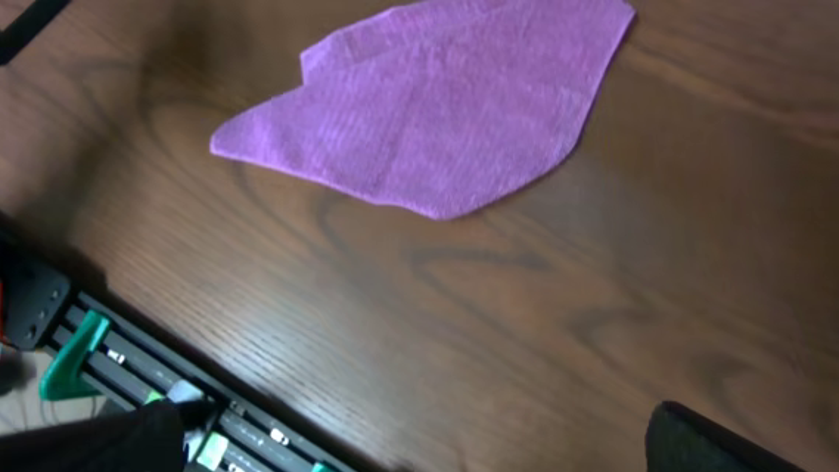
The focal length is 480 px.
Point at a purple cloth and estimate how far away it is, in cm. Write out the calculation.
Position in the image: (437, 117)
Edges: (251, 109), (589, 109)
Span in the image = 589 − 251 = 338 px
Real span ≈ 29.1 cm
Distance from the camera = focal length × real span ÷ span in the image = 480 × 29.1 ÷ 338 = 41.3 cm
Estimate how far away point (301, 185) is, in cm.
42.1
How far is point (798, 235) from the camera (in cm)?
35.5
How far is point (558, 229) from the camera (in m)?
0.381
